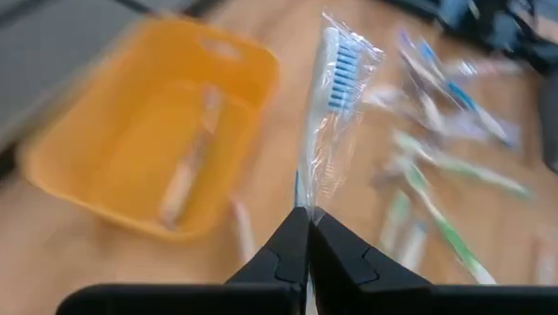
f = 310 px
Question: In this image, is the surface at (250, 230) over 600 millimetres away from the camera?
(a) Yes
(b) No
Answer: b

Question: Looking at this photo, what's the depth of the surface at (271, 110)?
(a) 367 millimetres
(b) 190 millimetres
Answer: a

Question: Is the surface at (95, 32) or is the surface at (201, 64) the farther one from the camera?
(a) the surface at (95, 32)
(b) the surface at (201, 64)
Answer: a

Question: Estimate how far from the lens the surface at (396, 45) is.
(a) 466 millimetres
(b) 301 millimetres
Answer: a

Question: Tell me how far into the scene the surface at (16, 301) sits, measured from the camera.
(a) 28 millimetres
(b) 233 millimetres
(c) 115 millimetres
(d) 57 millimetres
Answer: b

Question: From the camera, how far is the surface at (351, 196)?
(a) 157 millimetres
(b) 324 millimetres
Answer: b

